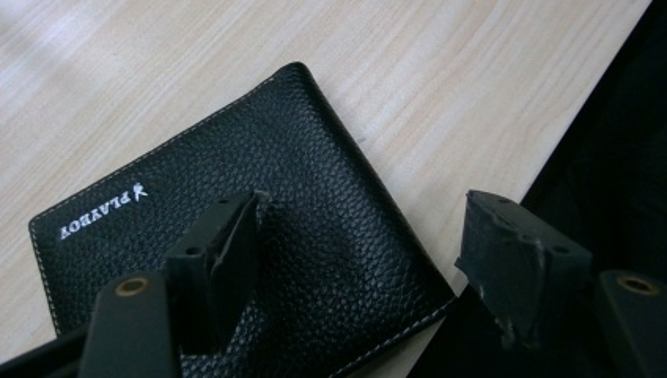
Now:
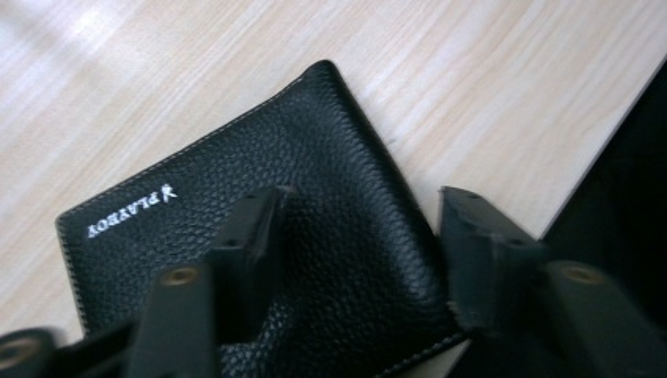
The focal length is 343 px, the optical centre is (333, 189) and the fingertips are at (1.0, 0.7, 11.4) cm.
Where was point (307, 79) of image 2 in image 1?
[278, 79]
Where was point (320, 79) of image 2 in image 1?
[291, 80]
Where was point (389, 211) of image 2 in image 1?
[360, 205]
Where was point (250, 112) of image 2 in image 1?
[222, 110]
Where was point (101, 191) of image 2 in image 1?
[74, 192]
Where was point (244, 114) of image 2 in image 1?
[216, 112]
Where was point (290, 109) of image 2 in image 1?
[261, 107]
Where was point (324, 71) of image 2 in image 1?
[296, 73]
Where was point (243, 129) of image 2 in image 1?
[214, 127]
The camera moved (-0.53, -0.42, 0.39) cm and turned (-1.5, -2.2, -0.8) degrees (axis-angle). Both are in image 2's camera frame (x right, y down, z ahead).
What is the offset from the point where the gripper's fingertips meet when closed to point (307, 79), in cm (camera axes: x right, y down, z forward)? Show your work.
Match in image 1: (278, 79)
Lens distortion: small
With the camera's turn undone = (278, 79) rotated by (1.5, 2.2, 0.8) degrees = (293, 69)
Disparity in x = 293 − 307 = -14 px
Pixels from centre = 293 − 333 = -40 px
Depth = (focal length × move right − pixels from centre × move ahead) ÷ disparity = (343 × (-0.53) − (-40) × 0.39) ÷ (-14) = (-181.79 − (-15.6)) ÷ (-14) = -166.19 ÷ (-14) = 11.9 cm
Right of the camera = (x − centre x) × depth ÷ focal length = (307 − 333) × 11.9 ÷ 343 = -0.9 cm
Down from the camera = (y − centre y) × depth ÷ focal length = (79 − 189) × 11.9 ÷ 343 = -3.8 cm
From the fingertips = (right, down, depth) − fingertips = (-0.9, -3.8, 11.9) − (1.0, 0.7, 11.4) = (-1.9, -4.5, 0.5) cm
Would the fingertips close on that exact spot? no
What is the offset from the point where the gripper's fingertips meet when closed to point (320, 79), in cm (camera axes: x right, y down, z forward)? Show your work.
Match in image 1: (291, 80)
Lens distortion: small
With the camera's turn undone = (291, 80) rotated by (1.5, 2.2, 0.8) degrees = (306, 70)
Disparity in x = 306 − 320 = -14 px
Pixels from centre = 306 − 333 = -27 px
Depth = (focal length × move right − pixels from centre × move ahead) ÷ disparity = (343 × (-0.53) − (-27) × 0.39) ÷ (-14) = (-181.79 − (-10.53)) ÷ (-14) = -171.26 ÷ (-14) = 12.2 cm
Right of the camera = (x − centre x) × depth ÷ focal length = (320 − 333) × 12.2 ÷ 343 = -0.5 cm
Down from the camera = (y − centre y) × depth ÷ focal length = (79 − 189) × 12.2 ÷ 343 = -3.9 cm
From the fingertips = (right, down, depth) − fingertips = (-0.5, -3.9, 12.2) − (1.0, 0.7, 11.4) = (-1.5, -4.6, 0.8) cm
Would the fingertips close on that exact spot? no
